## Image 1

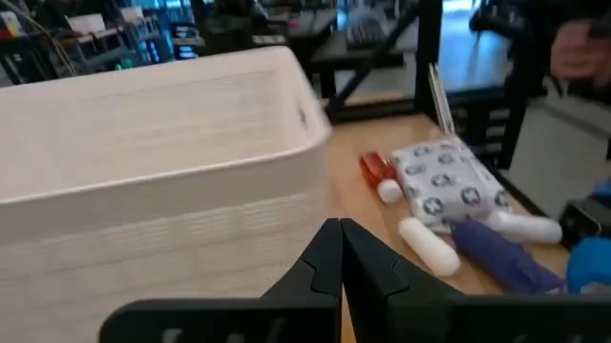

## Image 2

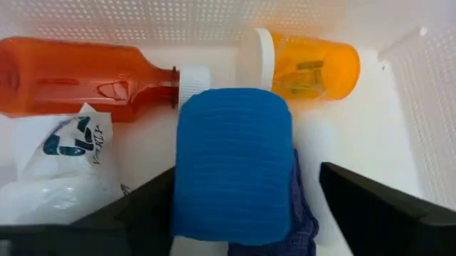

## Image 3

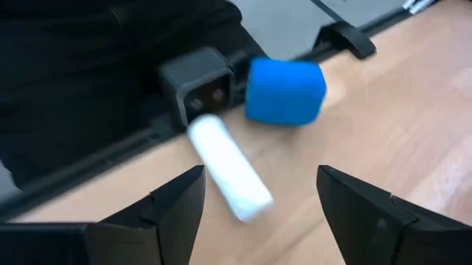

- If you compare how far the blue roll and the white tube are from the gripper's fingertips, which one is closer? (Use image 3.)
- The white tube.
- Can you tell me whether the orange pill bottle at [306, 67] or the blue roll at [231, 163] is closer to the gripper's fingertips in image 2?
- The blue roll.
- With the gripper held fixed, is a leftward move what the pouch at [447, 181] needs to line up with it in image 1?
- Yes.
